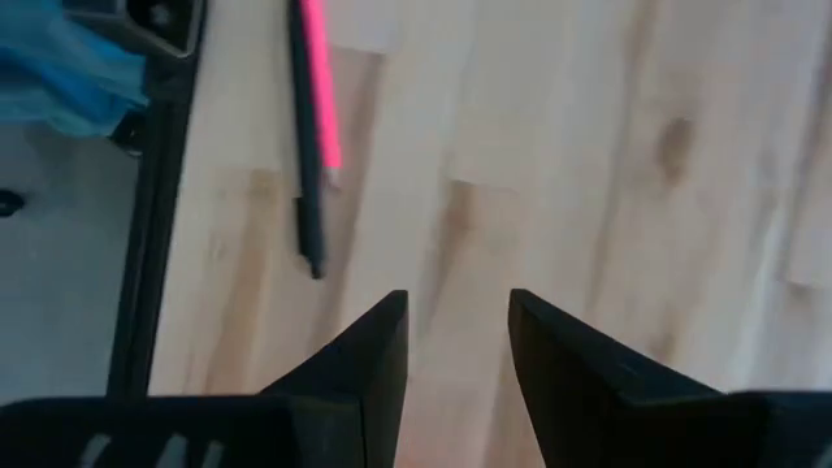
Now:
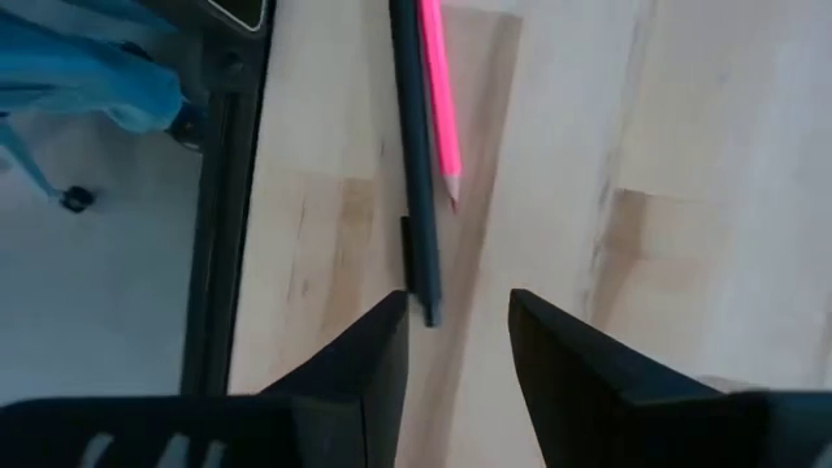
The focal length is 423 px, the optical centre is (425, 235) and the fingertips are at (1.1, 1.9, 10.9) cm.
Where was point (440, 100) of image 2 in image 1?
[324, 105]
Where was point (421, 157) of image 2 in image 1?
[310, 151]
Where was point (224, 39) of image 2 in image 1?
[163, 61]
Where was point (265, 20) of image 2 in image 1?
[195, 48]
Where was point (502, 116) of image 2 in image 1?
[371, 124]
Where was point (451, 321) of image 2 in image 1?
[334, 275]
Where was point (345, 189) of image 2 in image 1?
[254, 177]
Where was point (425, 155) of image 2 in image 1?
[313, 150]
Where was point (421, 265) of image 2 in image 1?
[311, 233]
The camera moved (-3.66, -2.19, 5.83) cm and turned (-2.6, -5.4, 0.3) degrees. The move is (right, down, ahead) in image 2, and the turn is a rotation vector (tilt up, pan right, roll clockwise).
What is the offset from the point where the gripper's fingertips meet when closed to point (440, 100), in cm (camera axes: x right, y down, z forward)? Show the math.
Same point in image 1: (324, 105)
Lens distortion: small
With the camera's turn undone = (324, 105) rotated by (2.6, 5.4, -0.3) degrees = (363, 87)
Shift in x = 363 - 440 = -77 px
Pixels from centre = 363 - 425 = -62 px
Depth = (focal length · move right - pixels from centre · move ahead) / shift = (423 · (-3.66) - (-62) · 5.83) / (-77) = (-1548.18 - (-361.46)) / (-77) = -1186.72 / (-77) = 15.4 cm
Right of the camera = (x - centre x) · depth / focal length = (440 - 425) · 15.4 / 423 = 0.5 cm
Down from the camera = (y - centre y) · depth / focal length = (100 - 235) · 15.4 / 423 = -4.9 cm
From the fingertips = (right, down, depth) - fingertips = (0.5, -4.9, 15.4) - (1.1, 1.9, 10.9) = (-0.6, -6.8, 4.5) cm
Between the fingers? no
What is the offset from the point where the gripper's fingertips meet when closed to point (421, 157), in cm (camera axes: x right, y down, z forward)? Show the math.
Same point in image 1: (310, 151)
Lens distortion: small
With the camera's turn undone = (310, 151) rotated by (2.6, 5.4, -0.3) degrees = (350, 133)
Shift in x = 350 - 421 = -71 px
Pixels from centre = 350 - 425 = -75 px
Depth = (focal length · move right - pixels from centre · move ahead) / shift = (423 · (-3.66) - (-75) · 5.83) / (-71) = (-1548.18 - (-437.25)) / (-71) = -1110.93 / (-71) = 15.6 cm
Right of the camera = (x - centre x) · depth / focal length = (421 - 425) · 15.6 / 423 = -0.1 cm
Down from the camera = (y - centre y) · depth / focal length = (157 - 235) · 15.6 / 423 = -2.9 cm
From the fingertips = (right, down, depth) - fingertips = (-0.1, -2.9, 15.6) - (1.1, 1.9, 10.9) = (-1.2, -4.8, 4.7) cm
Between the fingers? no
